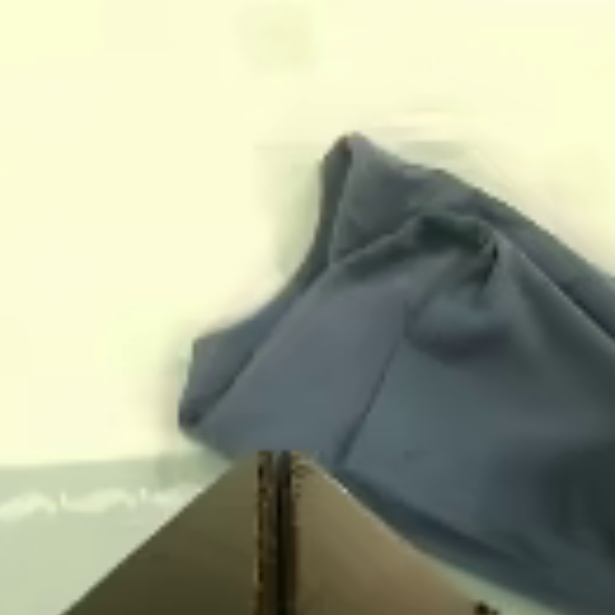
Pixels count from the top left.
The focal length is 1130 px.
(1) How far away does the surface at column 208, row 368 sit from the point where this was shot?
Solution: Around 511 millimeters
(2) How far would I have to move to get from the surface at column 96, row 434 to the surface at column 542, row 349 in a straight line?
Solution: Around 210 millimeters
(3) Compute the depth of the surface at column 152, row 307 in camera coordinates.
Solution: Around 521 millimeters
